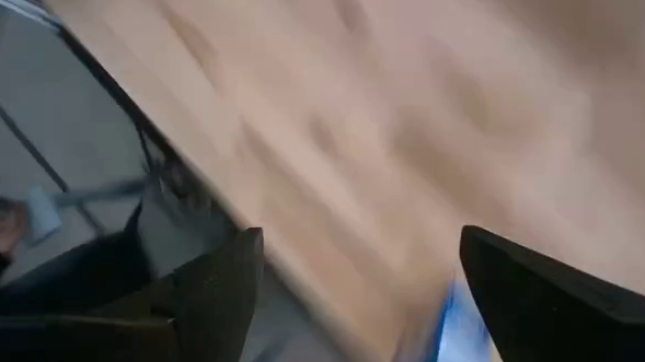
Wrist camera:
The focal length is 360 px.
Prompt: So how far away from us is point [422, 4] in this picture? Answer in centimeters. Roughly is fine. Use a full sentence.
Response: Point [422, 4] sits 28 centimeters from the camera.

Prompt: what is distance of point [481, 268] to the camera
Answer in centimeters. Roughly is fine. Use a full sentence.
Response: Looking through the camera, point [481, 268] is about 9 centimeters away.

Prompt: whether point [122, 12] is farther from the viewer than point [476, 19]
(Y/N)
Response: Y

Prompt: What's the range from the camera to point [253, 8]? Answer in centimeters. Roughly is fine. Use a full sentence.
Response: From the viewpoint of this photo, point [253, 8] is 34 centimeters away.

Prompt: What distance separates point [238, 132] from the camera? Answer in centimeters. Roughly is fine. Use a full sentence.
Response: Measured from the camera, point [238, 132] is 39 centimeters away.

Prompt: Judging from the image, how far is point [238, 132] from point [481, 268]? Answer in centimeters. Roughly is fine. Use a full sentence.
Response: The segment joining point [238, 132] and point [481, 268] has a length of 34 centimeters.

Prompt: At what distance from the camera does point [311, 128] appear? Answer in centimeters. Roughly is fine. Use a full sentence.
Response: Point [311, 128] lies at roughly 35 centimeters from the camera.

